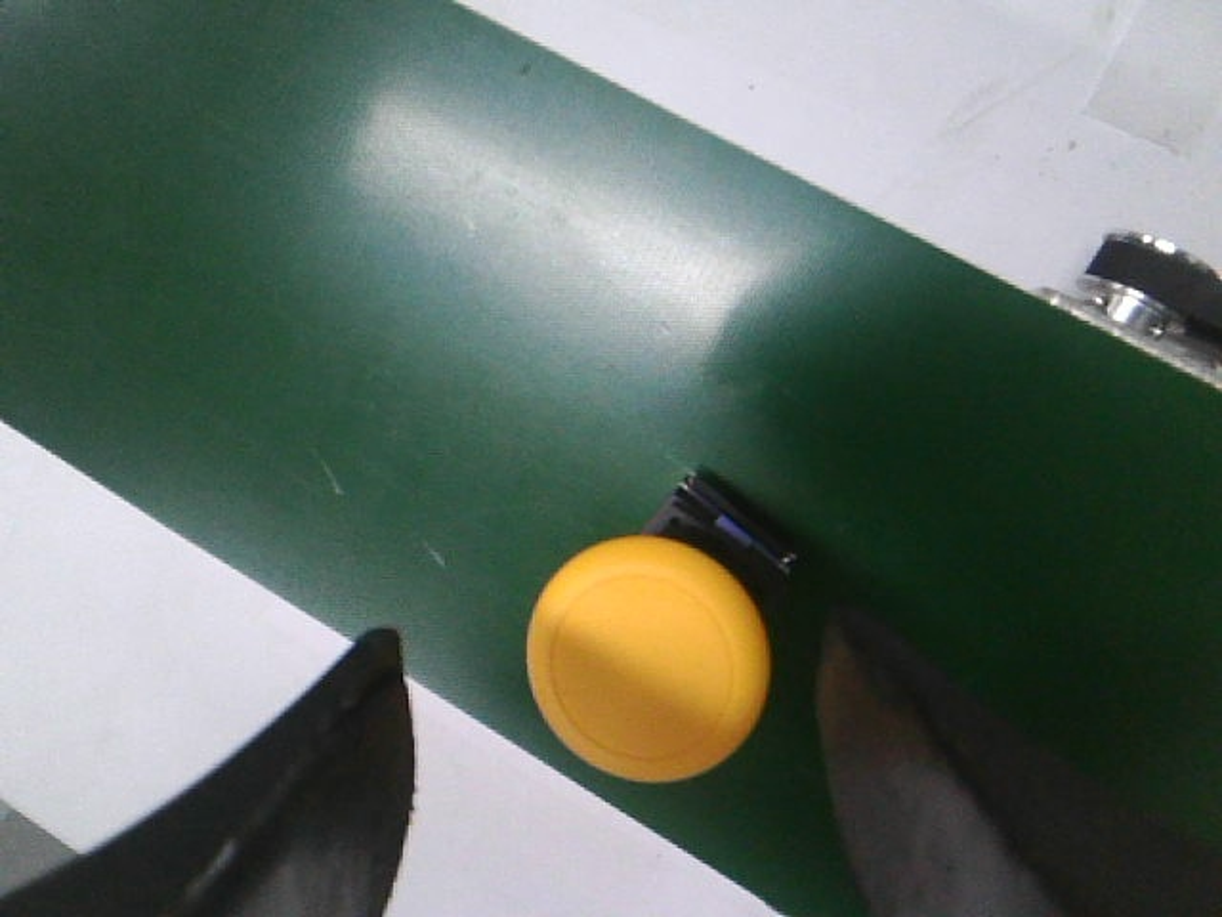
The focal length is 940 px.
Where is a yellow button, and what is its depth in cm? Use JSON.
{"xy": [646, 640], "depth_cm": 15.0}
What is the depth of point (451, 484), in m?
0.227
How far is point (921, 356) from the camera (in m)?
0.203
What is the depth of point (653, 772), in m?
0.150
